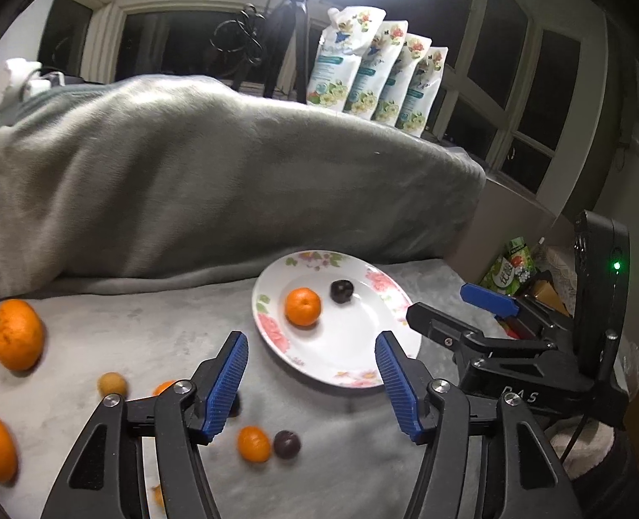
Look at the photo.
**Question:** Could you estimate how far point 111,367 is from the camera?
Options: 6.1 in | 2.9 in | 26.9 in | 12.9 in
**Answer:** 6.1 in

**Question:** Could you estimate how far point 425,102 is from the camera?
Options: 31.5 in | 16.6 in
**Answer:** 16.6 in

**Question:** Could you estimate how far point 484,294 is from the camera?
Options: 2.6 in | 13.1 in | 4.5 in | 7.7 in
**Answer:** 7.7 in

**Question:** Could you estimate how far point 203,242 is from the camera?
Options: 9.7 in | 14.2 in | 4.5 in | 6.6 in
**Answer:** 9.7 in

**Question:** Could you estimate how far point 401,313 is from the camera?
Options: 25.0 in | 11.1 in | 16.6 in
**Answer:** 11.1 in

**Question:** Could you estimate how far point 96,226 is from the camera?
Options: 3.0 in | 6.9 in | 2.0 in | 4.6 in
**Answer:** 6.9 in

